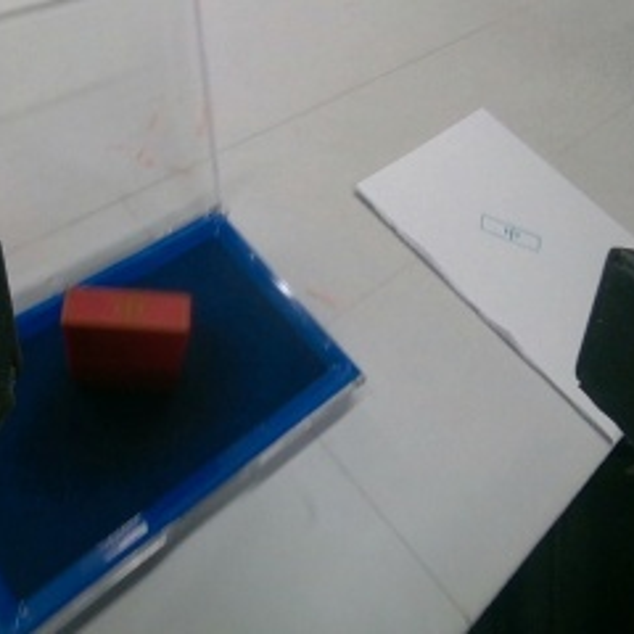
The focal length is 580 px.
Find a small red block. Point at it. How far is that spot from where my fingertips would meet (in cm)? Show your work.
Where the fingertips would meet: at (284, 292), depth ~ 10.8 cm
Small red block: at (128, 339), depth ~ 15.6 cm
Ahead = object depth - fingertip depth = 15.6 - 10.8 = 4.8 cm
Right of the fingertips ~ -4.0 cm
Down from the fingertips ~ 1.1 cm
Straight-line distance = sqrt(ahead**2 + right**2 + down**2) = sqrt(4.8**2 + (-4.0)**2 + 1.1**2) = 6.3 cm
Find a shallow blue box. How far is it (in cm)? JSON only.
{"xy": [149, 458], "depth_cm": 17.2}
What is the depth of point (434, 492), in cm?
20.1
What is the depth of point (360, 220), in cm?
25.4
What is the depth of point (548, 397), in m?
0.229
